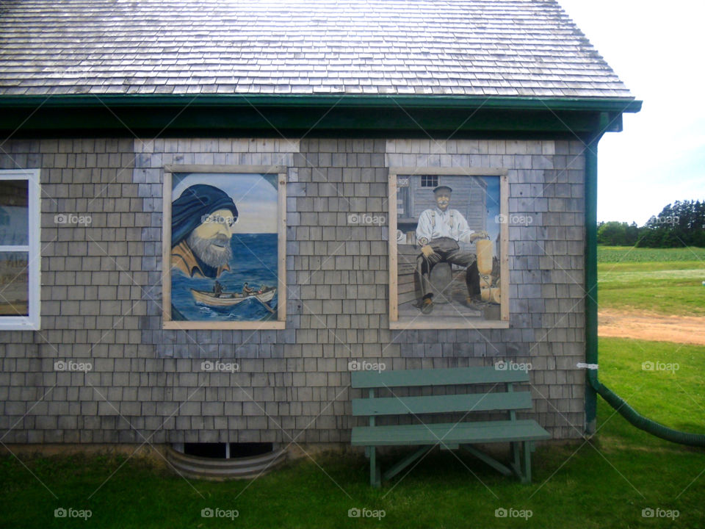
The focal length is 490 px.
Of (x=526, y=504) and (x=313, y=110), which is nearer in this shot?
(x=526, y=504)

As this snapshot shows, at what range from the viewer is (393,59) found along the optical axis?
240 inches

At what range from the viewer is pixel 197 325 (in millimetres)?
5414

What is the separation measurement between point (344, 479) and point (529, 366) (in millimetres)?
2399

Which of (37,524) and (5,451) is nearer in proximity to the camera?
(37,524)

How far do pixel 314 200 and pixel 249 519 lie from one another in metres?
3.23

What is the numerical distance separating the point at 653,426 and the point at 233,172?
18.1ft

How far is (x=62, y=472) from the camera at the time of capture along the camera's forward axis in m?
5.08

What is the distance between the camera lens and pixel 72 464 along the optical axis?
5.23 meters

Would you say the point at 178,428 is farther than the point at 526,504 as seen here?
Yes

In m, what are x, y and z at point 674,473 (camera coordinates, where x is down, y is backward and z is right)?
(2.13, -4.96, 3.29)

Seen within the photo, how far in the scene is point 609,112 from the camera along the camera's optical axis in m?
5.50

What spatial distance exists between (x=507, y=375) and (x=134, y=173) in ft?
15.5

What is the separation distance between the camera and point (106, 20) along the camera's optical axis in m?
6.91

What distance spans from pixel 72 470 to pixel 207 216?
9.98ft

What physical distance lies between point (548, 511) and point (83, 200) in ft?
18.7

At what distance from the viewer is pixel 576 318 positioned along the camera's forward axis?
18.2ft

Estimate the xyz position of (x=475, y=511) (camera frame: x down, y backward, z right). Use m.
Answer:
(2.18, -4.28, 1.09)

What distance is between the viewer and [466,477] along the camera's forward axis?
16.1 feet

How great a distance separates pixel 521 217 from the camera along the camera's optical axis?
5578 millimetres

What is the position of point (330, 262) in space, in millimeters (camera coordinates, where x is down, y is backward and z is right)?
(-21, -5457, -244)
